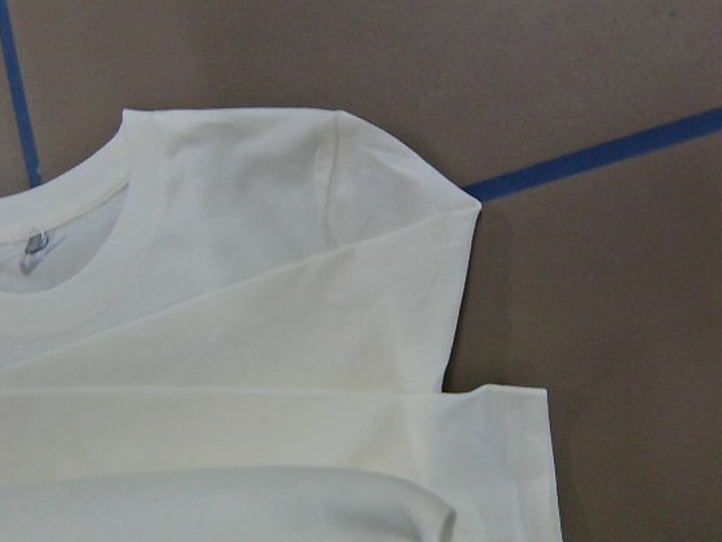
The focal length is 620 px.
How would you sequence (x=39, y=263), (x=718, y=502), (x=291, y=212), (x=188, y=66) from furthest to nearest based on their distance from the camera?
(x=39, y=263) → (x=188, y=66) → (x=291, y=212) → (x=718, y=502)

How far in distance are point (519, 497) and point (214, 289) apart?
7.41 inches

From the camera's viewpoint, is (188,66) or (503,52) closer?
(503,52)

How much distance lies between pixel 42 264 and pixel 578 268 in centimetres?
30.6

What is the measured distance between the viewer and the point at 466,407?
0.298 metres

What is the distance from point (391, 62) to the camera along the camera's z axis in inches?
12.42

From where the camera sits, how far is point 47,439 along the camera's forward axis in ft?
1.215

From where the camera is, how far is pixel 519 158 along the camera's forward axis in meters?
0.295

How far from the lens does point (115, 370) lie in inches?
14.05

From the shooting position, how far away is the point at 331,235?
322mm

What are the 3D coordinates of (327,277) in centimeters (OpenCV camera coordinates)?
(-1.7, 0.3, 32.2)

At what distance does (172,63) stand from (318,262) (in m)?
0.147

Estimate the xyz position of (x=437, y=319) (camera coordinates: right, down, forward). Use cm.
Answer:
(3.7, 2.4, 30.3)

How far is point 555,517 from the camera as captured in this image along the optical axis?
11.29 inches

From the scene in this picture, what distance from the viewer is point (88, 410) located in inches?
14.23

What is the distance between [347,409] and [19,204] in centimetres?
24.1

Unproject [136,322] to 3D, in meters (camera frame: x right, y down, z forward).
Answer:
(-0.126, 0.029, 0.353)

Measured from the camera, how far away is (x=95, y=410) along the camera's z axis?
1.181 ft

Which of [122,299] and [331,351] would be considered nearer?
[331,351]

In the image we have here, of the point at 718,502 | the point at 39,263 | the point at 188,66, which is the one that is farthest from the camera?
the point at 39,263

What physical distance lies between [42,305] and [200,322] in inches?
4.26

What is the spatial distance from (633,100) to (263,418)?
24.2 cm

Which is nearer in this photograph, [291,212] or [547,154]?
[547,154]
